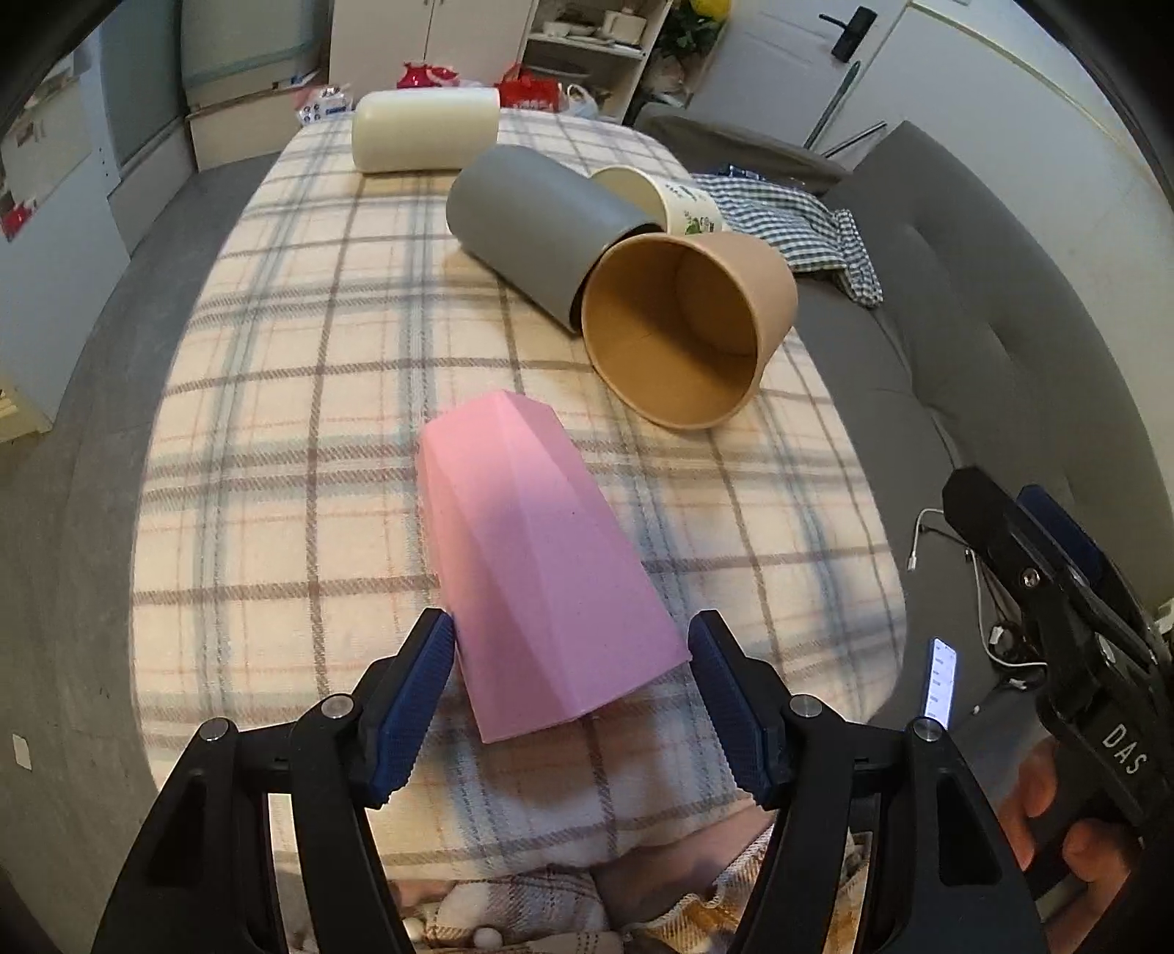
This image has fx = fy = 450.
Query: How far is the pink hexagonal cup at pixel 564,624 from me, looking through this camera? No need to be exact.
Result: ~10 centimeters.
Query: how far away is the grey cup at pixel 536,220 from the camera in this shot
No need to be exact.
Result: ~18 centimeters.
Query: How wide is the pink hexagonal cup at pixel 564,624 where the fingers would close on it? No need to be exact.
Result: ~5 centimeters.
